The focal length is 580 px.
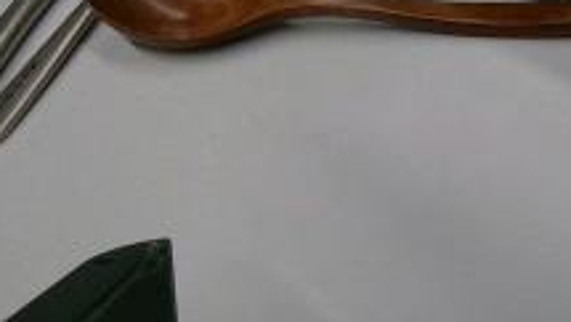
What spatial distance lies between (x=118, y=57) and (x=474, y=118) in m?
0.134

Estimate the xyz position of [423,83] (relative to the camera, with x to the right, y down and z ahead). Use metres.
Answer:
(0.046, -0.026, 0.190)

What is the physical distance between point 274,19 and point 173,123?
53 millimetres

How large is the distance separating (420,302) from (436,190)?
36 millimetres

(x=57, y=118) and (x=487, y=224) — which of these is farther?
(x=57, y=118)

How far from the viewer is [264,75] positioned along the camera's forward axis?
0.208 meters

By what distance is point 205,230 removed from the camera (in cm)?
16.8

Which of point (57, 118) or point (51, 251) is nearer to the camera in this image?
point (51, 251)

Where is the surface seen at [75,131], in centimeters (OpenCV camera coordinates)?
(-6.8, -0.9, 20.7)

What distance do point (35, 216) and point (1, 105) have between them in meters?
0.056

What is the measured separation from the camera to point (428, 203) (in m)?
0.158

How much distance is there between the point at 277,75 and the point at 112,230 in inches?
2.96

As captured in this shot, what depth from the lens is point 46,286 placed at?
0.166 m

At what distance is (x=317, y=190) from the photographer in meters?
0.169

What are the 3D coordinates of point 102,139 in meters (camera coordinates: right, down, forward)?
(-0.058, -0.006, 0.202)

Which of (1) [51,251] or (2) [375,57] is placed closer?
(1) [51,251]

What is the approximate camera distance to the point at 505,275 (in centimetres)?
13.7

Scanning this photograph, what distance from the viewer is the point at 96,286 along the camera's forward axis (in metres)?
0.073

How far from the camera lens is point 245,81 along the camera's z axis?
0.208 m

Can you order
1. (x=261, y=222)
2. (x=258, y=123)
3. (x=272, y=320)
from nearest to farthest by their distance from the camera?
(x=272, y=320) < (x=261, y=222) < (x=258, y=123)

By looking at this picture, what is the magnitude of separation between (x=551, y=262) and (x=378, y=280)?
0.045 m

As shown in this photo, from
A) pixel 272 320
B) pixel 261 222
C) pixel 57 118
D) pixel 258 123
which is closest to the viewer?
pixel 272 320

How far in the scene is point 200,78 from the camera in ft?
0.703
